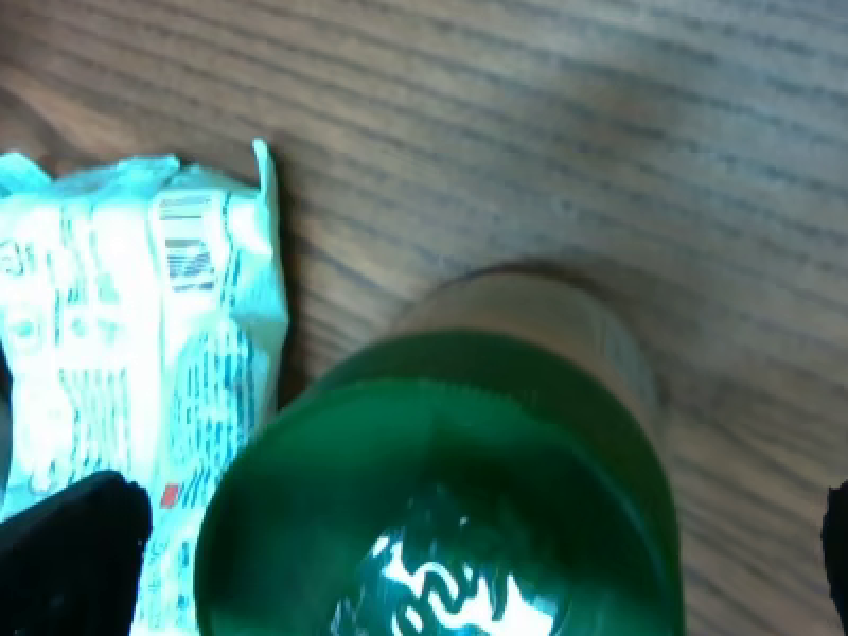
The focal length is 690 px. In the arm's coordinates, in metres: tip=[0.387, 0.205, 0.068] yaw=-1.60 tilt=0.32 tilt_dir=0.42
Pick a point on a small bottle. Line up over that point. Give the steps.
Small bottle: pixel (442, 509)
Spot straight below the gripper: (497, 512)
Gap right in the image: about -0.005 m
Gap up in the image: about 0.006 m
Image right, in the arm's axes = (cos(yaw), sin(yaw)) = (cos(-1.60), sin(-1.60)) = (-0.029, -1.000)
Image up, in the arm's axes = (-sin(yaw), cos(yaw)) = (1.000, -0.029)
Move = gap right * image right + gap up * image up = -0.005 * (-0.029, -1.000) + 0.006 * (1.000, -0.029) = (0.006, 0.005) m
Goal = tip + move = (0.387, 0.205) + (0.006, 0.005) = (0.393, 0.210) m
Length of the move = sqrt(0.006^2 + 0.005^2) = 0.008 m
Lined up to begin with (within 0.02 m)? 0.008 < 0.02, so yes
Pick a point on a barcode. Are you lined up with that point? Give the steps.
Barcode: pixel (181, 210)
Spot straight below the gripper: (497, 512)
Gap right in the image: about -0.081 m
Gap up in the image: about 0.037 m
Image right, in the arm's axes = (cos(yaw), sin(yaw)) = (cos(-1.60), sin(-1.60)) = (-0.029, -1.000)
Image up, in the arm's axes = (-sin(yaw), cos(yaw)) = (1.000, -0.029)
Move = gap right * image right + gap up * image up = -0.081 * (-0.029, -1.000) + 0.037 * (1.000, -0.029) = (0.039, 0.080) m
Goal = tip + move = (0.387, 0.205) + (0.039, 0.080) = (0.426, 0.285) m
Length of the move = sqrt(0.039^2 + 0.080^2) = 0.089 m
Lined up (within 0.02 m)? 0.089 >= 0.02, so no
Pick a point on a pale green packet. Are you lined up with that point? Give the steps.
Pale green packet: pixel (126, 249)
Spot straight below the gripper: (497, 512)
Gap right in the image: about -0.096 m
Gap up in the image: about 0.028 m
Image right, in the arm's axes = (cos(yaw), sin(yaw)) = (cos(-1.60), sin(-1.60)) = (-0.029, -1.000)
Image up, in the arm's axes = (-sin(yaw), cos(yaw)) = (1.000, -0.029)
Move = gap right * image right + gap up * image up = -0.096 * (-0.029, -1.000) + 0.028 * (1.000, -0.029) = (0.031, 0.095) m
Goal = tip + move = (0.387, 0.205) + (0.031, 0.095) = (0.418, 0.300) m
Length of the move = sqrt(0.031^2 + 0.095^2) = 0.100 m
Lined up (within 0.02 m)? 0.100 >= 0.02, so no
